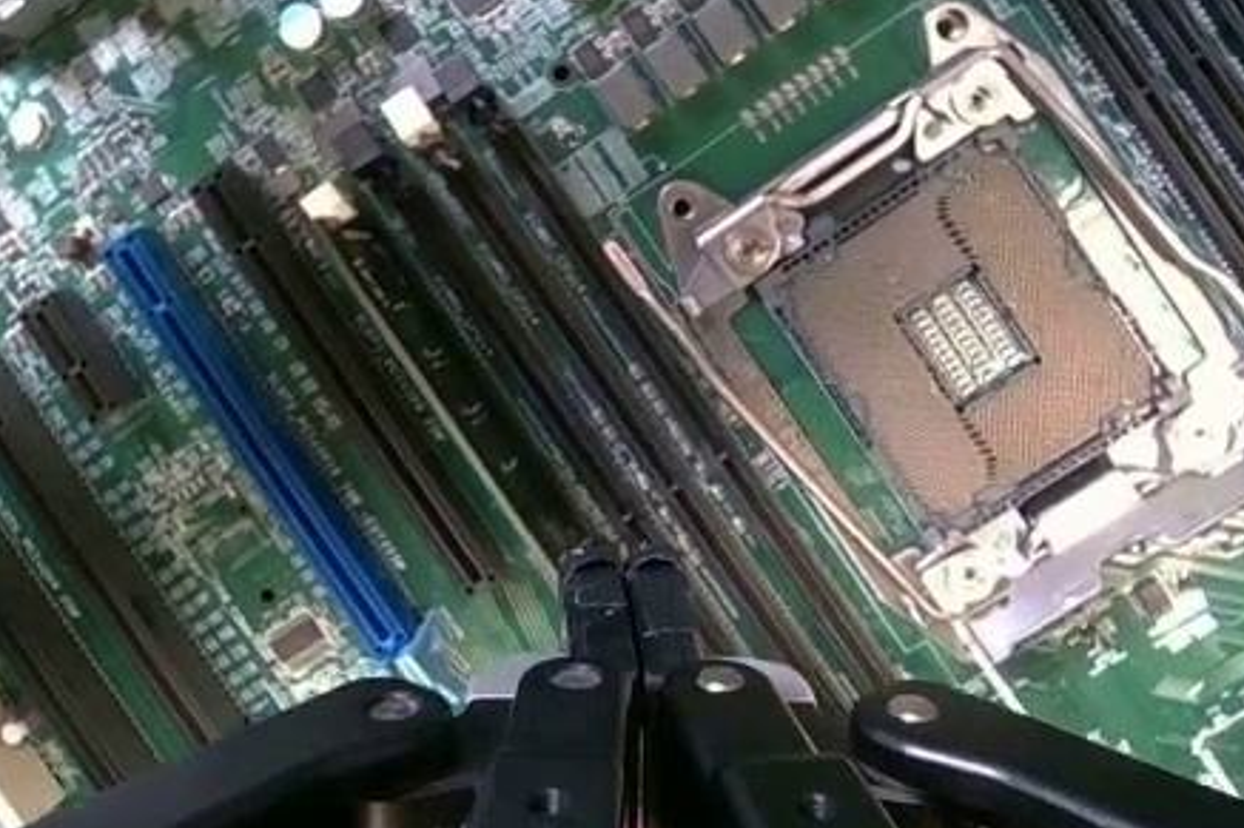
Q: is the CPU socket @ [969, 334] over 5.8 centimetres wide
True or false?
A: true
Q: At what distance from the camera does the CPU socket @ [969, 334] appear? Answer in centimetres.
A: 19.8 centimetres
